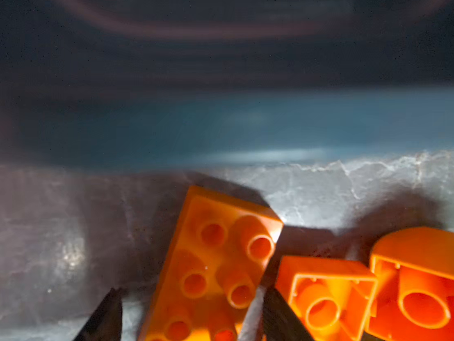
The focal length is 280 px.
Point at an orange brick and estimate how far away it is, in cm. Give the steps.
Pixel: (227, 233)
Endpoints: (160, 278), (247, 308)
Size in pixels = sqrt((247 - 160)^2 + (308 - 278)^2) = 92 px
True size ≈ 2.8 cm
Distance = focal length * true size / size in pixels = 280 * 2.8 / 92 = 8.5 cm
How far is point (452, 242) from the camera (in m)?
0.100
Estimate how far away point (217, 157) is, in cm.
9.1
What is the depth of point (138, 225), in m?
0.093
